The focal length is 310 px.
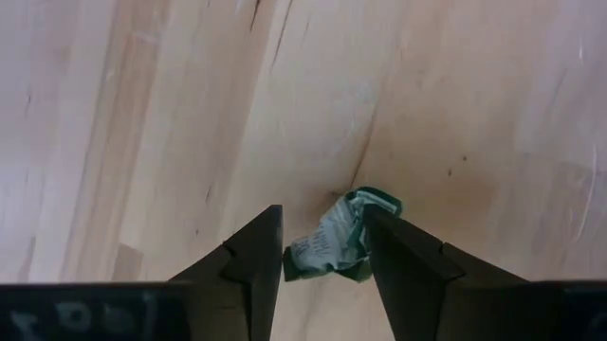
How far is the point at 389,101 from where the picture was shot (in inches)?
3.85

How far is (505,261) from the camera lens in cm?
9.4

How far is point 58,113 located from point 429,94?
142mm

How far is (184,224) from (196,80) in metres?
0.054

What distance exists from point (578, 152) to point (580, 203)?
0.015 meters

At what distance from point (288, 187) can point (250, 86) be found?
0.037m

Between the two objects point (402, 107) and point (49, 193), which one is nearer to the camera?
point (402, 107)

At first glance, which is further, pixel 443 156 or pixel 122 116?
pixel 122 116

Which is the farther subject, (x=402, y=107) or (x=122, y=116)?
(x=122, y=116)

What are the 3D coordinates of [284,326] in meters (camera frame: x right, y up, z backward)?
(-0.007, -0.056, -0.111)

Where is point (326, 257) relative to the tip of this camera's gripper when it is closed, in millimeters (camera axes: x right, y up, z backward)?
(-3, -8, 14)

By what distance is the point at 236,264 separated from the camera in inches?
2.57

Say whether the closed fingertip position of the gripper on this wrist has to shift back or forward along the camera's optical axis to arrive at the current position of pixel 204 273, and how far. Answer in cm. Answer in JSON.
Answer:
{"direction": "back", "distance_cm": 4.8}

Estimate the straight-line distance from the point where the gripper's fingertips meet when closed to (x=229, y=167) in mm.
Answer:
41

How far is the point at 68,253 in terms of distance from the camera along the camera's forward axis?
5.09 inches

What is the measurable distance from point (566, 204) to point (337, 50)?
83 mm

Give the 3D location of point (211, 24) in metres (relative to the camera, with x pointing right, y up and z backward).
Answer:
(-0.032, 0.052, -0.108)

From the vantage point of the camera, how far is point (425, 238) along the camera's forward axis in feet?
0.259

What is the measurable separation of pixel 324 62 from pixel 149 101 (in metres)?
0.067

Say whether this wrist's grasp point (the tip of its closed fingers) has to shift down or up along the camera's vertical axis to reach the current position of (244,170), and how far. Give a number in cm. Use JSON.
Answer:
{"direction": "up", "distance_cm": 1.8}

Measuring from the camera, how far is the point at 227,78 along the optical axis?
0.108 m

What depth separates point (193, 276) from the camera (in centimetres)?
6.0

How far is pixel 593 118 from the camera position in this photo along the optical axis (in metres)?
0.087

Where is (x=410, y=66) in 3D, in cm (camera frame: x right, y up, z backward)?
(3.4, 3.2, -9.6)

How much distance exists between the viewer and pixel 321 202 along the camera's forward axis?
105 mm
